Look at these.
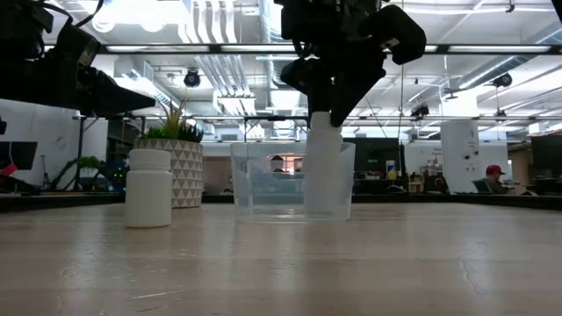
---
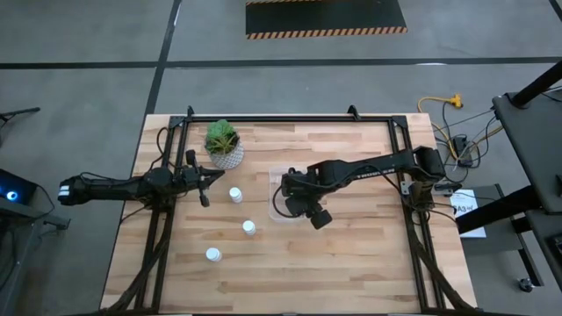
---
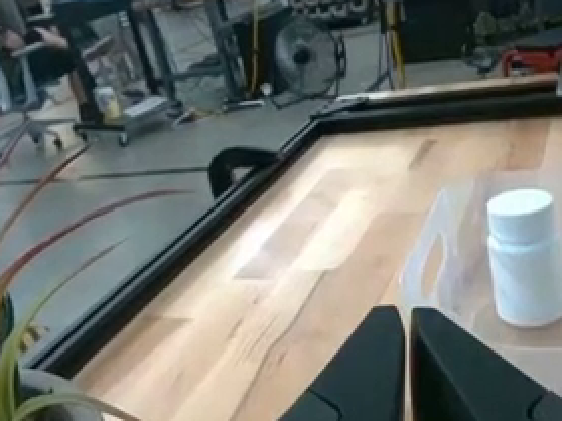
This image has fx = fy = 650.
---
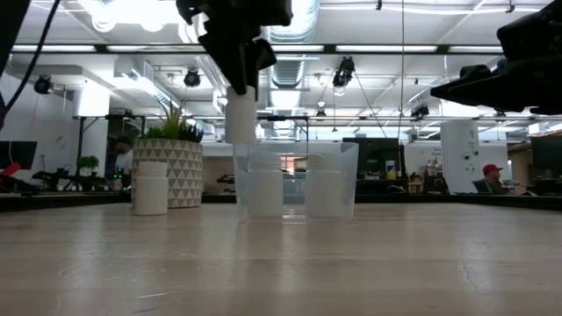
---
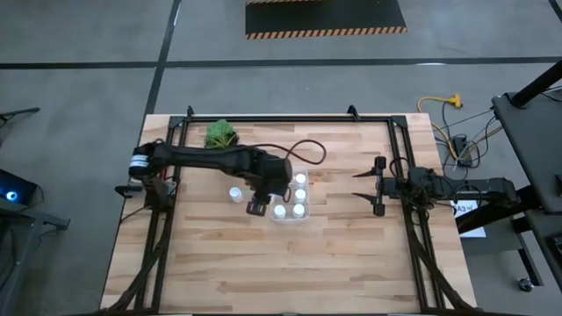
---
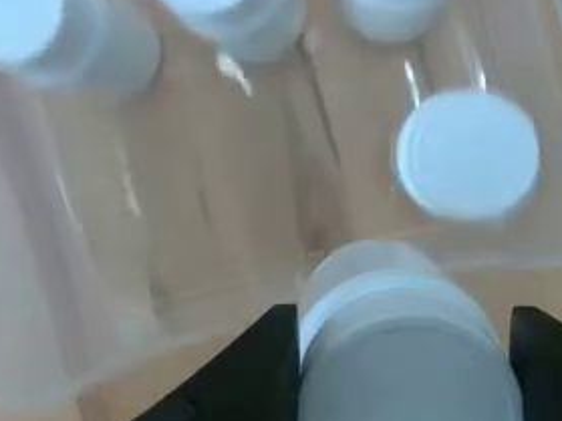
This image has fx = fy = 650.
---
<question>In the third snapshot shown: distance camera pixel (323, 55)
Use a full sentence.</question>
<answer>The photo places pixel (323, 55) at a depth of 12 feet.</answer>
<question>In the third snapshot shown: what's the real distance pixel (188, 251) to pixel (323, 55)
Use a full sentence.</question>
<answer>Taking depth into account, pixel (188, 251) and pixel (323, 55) are 11 feet apart.</answer>
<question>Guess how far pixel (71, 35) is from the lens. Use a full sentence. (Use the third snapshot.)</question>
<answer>From the lens, pixel (71, 35) is about 13 feet away.</answer>
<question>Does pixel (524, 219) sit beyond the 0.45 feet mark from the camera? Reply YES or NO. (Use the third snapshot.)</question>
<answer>YES</answer>
